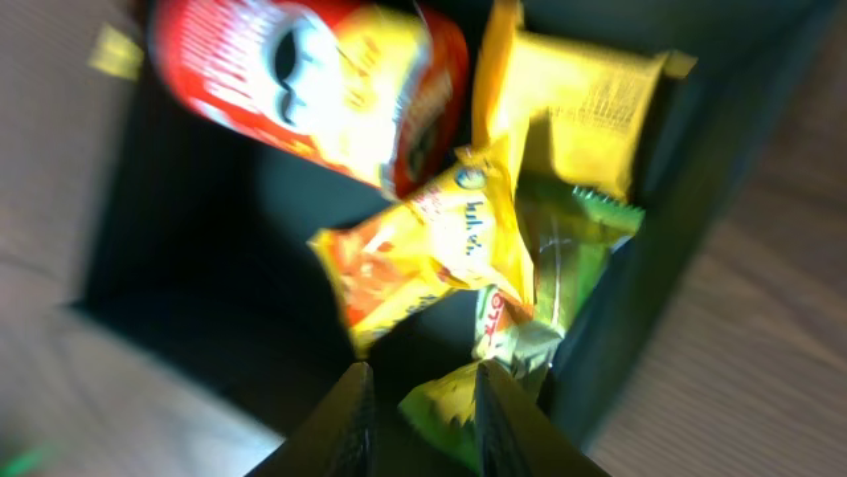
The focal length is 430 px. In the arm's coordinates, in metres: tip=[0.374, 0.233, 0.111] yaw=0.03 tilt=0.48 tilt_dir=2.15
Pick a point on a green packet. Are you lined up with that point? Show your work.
Green packet: at (577, 224)
Spot straight below the gripper: (476, 314)
Error right in the picture ~ 0.040 m
Error up in the picture ~ 0.038 m
Picture right, in the arm's axes = (cos(yaw), sin(yaw)) = (cos(0.03), sin(0.03)) = (1.000, 0.030)
Picture up, in the arm's axes = (-sin(yaw), cos(yaw)) = (-0.030, 1.000)
Move = error right * picture right + error up * picture up = 0.040 * (1.000, 0.030) + 0.038 * (-0.030, 1.000) = (0.039, 0.039) m
New position = tip + move = (0.374, 0.233) + (0.039, 0.039) = (0.413, 0.272) m
Length of the move = sqrt(0.039**2 + 0.039**2) = 0.055 m
Lined up (within 0.02 m)? 0.055 >= 0.02, so no
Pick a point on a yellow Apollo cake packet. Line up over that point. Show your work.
Yellow Apollo cake packet: at (440, 245)
Spot straight below the gripper: (476, 314)
Error right in the picture ~ -0.012 m
Error up in the picture ~ 0.029 m
Picture right, in the arm's axes = (cos(yaw), sin(yaw)) = (cos(0.03), sin(0.03)) = (1.000, 0.030)
Picture up, in the arm's axes = (-sin(yaw), cos(yaw)) = (-0.030, 1.000)
Move = error right * picture right + error up * picture up = -0.012 * (1.000, 0.030) + 0.029 * (-0.030, 1.000) = (-0.013, 0.029) m
New position = tip + move = (0.374, 0.233) + (-0.013, 0.029) = (0.361, 0.262) m
Length of the move = sqrt((-0.013)**2 + 0.029**2) = 0.032 m
Lined up to begin with (within 0.02 m)? 0.032 >= 0.02, so no
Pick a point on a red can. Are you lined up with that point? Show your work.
Red can: at (331, 77)
Spot straight below the gripper: (476, 314)
Error right in the picture ~ -0.040 m
Error up in the picture ~ 0.086 m
Picture right, in the arm's axes = (cos(yaw), sin(yaw)) = (cos(0.03), sin(0.03)) = (1.000, 0.030)
Picture up, in the arm's axes = (-sin(yaw), cos(yaw)) = (-0.030, 1.000)
Move = error right * picture right + error up * picture up = -0.040 * (1.000, 0.030) + 0.086 * (-0.030, 1.000) = (-0.043, 0.085) m
New position = tip + move = (0.374, 0.233) + (-0.043, 0.085) = (0.331, 0.318) m
Length of the move = sqrt((-0.043)**2 + 0.085**2) = 0.095 m
Lined up (within 0.02 m)? 0.095 >= 0.02, so no
